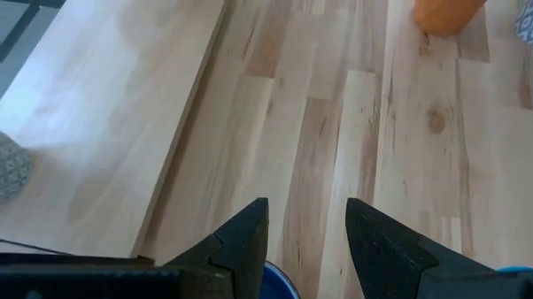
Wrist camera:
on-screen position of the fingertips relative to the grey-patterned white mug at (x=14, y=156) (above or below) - Below.
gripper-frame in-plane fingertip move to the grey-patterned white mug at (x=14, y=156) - Left 0.250 m / down 0.026 m.
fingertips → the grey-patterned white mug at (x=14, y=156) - 0.288 m.
